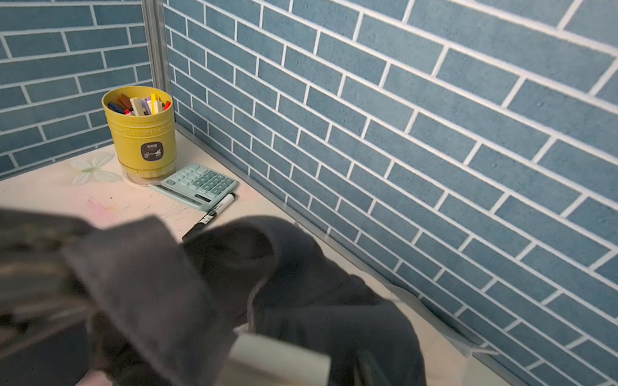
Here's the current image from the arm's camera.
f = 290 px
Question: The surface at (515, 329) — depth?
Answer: Its depth is about 471 mm.

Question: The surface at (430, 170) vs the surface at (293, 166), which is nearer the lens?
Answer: Going with the surface at (430, 170).

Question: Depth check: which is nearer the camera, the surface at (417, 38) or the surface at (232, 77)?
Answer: The surface at (417, 38) is the nearer one.

